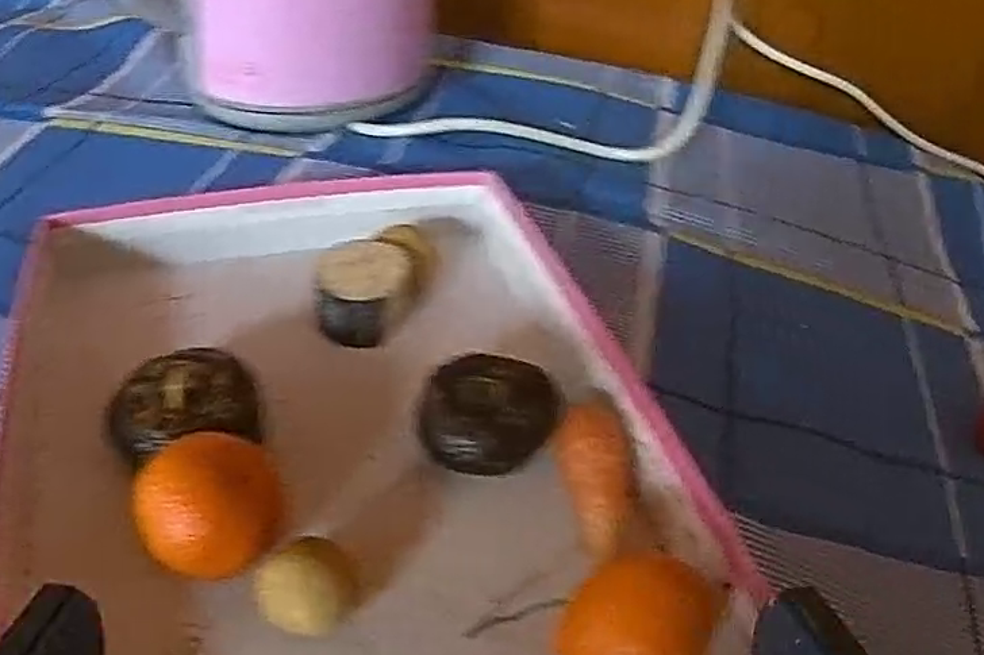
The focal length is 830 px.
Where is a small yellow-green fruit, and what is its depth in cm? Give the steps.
Location: (308, 584)
Edge pixels: (279, 548), (333, 628)
Apparent span = √((333 − 279)² + (628 − 548)²) = 97 px
Physical span ≈ 2.3 cm
Distance from the camera = focal length × physical span ÷ apparent span = 830 × 2.3 ÷ 97 = 19.7 cm
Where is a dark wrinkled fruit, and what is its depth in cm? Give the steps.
Location: (488, 413)
Edge pixels: (420, 399), (550, 431)
Apparent span = √((550 − 420)² + (431 − 399)²) = 134 px
Physical span ≈ 3.9 cm
Distance from the camera = focal length × physical span ÷ apparent span = 830 × 3.9 ÷ 134 = 24.2 cm
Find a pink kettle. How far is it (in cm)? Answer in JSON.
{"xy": [293, 6], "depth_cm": 38.3}
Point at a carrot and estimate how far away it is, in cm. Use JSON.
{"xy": [594, 457], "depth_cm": 23.5}
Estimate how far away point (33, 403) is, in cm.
24.5
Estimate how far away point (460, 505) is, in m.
0.239
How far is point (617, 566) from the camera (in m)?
0.187
